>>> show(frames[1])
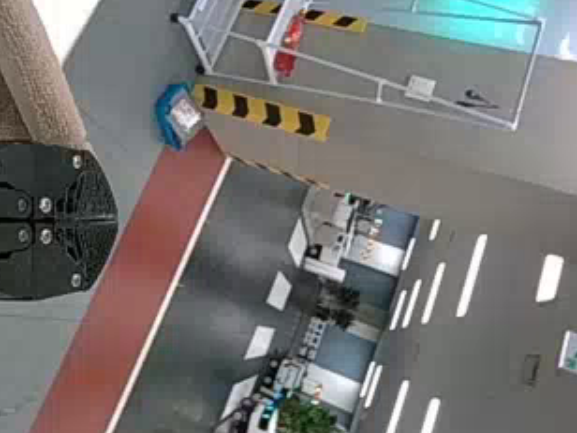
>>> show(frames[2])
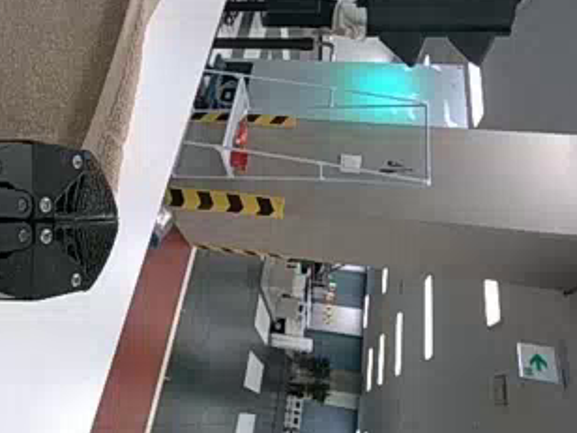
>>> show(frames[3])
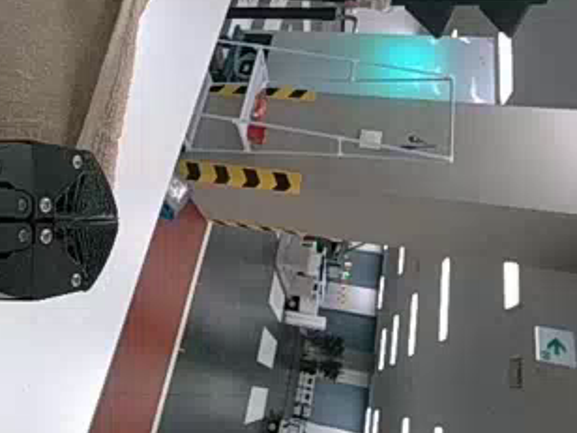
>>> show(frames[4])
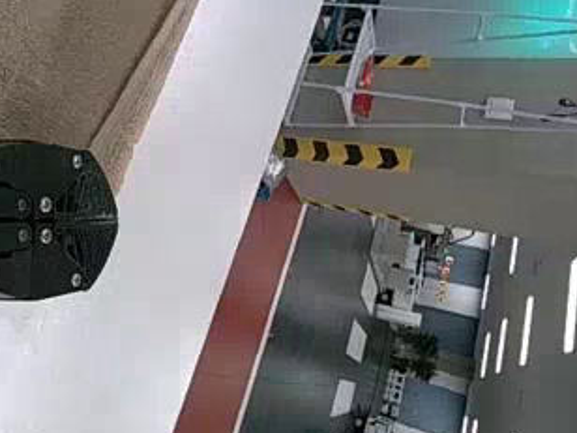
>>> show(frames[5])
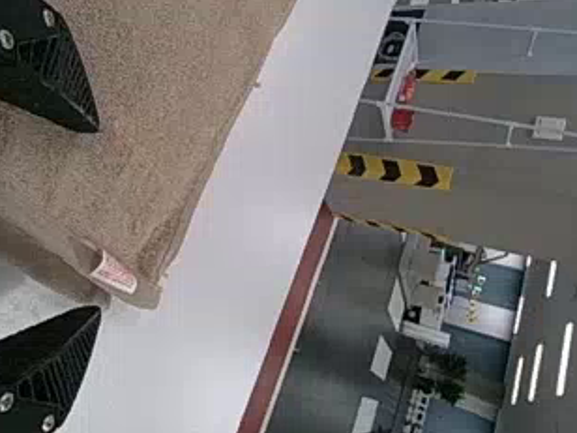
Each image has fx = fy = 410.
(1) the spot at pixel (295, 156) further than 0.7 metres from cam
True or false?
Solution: False
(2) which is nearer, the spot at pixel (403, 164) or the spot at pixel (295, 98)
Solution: The spot at pixel (295, 98)
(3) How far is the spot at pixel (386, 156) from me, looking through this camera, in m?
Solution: 2.25 metres
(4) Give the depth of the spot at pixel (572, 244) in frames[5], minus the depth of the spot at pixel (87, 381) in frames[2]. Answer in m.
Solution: 1.74 metres
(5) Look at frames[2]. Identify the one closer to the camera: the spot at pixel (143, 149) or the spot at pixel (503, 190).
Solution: The spot at pixel (143, 149)
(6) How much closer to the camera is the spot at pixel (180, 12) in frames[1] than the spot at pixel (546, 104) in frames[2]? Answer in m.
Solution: 1.72 metres
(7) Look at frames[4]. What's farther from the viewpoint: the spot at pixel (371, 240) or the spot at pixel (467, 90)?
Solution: The spot at pixel (371, 240)
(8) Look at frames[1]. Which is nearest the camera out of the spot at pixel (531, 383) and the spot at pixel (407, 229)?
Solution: The spot at pixel (531, 383)
